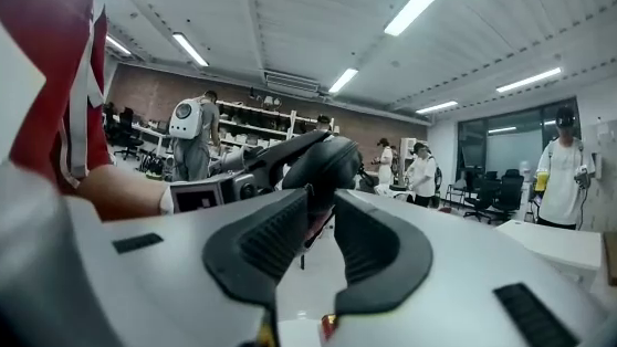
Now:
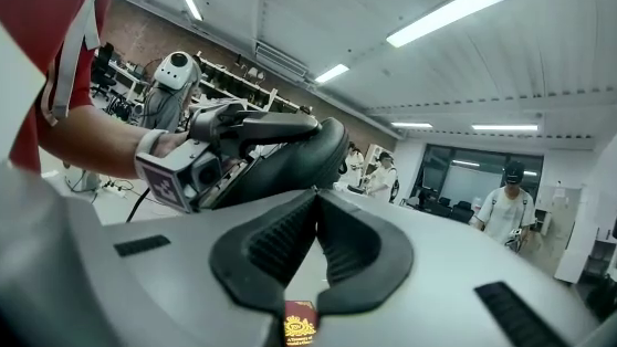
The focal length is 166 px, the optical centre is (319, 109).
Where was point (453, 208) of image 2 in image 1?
[502, 179]
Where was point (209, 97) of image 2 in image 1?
[234, 134]
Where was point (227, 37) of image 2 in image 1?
[235, 74]
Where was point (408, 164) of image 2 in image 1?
[445, 148]
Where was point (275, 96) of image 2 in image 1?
[296, 117]
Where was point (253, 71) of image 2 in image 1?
[269, 99]
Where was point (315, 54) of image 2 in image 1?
[322, 67]
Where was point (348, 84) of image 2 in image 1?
[362, 86]
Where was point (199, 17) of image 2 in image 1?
[205, 63]
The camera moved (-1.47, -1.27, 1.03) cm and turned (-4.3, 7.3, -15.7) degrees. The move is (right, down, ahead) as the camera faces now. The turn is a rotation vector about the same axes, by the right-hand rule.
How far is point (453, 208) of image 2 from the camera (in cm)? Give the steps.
Same point in image 1: (502, 179)
Lens distortion: too large to triangulate
Depth ≈ 289.2 cm
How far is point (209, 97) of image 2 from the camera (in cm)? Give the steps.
Same point in image 1: (234, 134)
Lens distortion: too large to triangulate
Depth ≈ 346.5 cm
